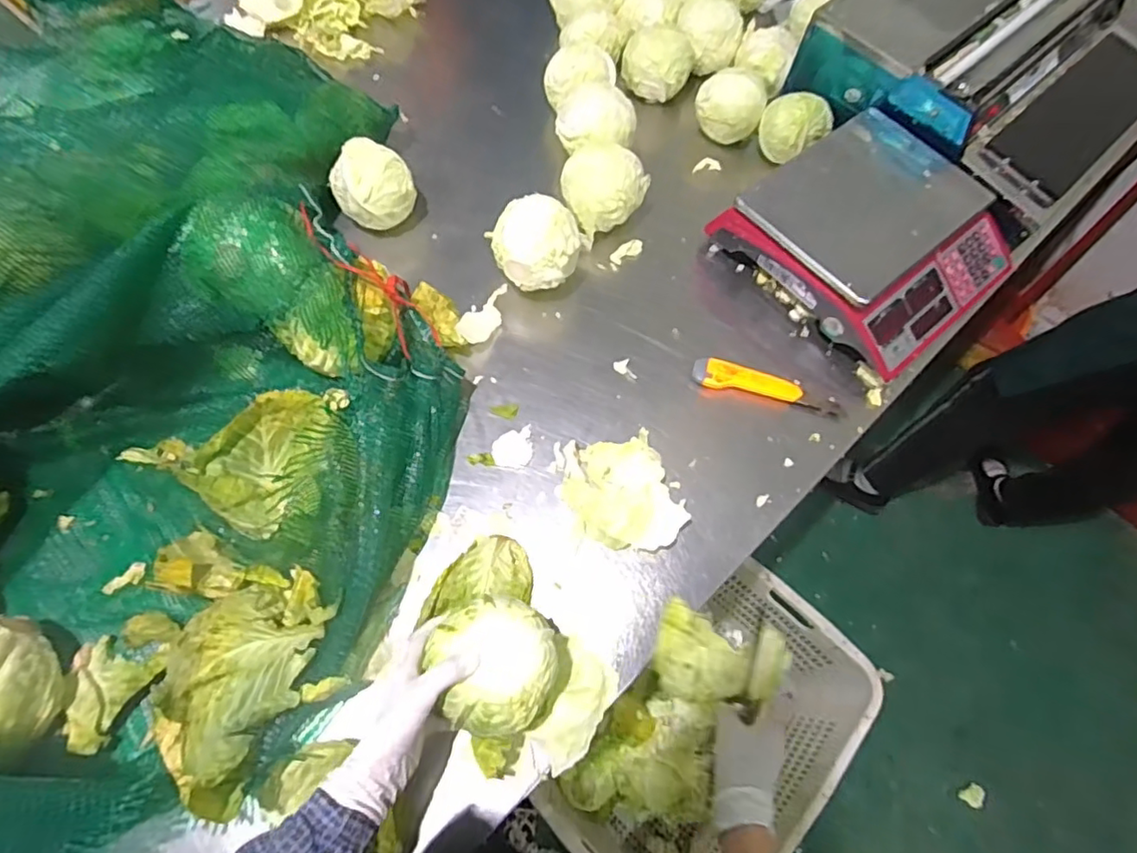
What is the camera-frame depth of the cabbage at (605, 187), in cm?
86.4
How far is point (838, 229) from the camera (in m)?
0.795
